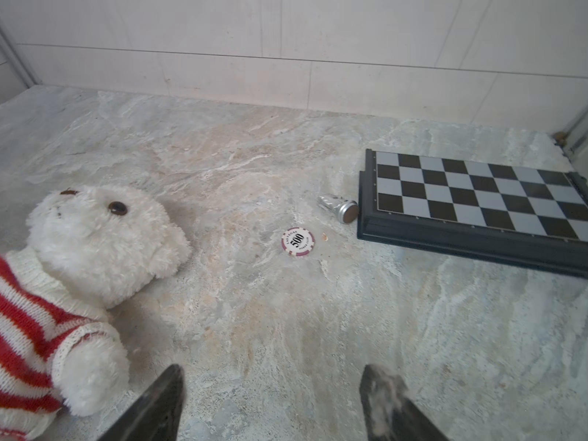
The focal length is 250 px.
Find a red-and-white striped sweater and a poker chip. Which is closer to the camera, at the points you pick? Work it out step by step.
Red-and-white striped sweater: at (7, 322), depth ≈ 16.9 cm
Poker chip: at (296, 241), depth ≈ 30.5 cm
Comparison: 16.9 < 30.5
Closer: red-and-white striped sweater
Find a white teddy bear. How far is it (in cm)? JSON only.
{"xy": [27, 351], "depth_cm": 16.6}
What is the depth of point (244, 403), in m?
0.211
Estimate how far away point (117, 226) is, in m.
0.227
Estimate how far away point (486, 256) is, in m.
0.279
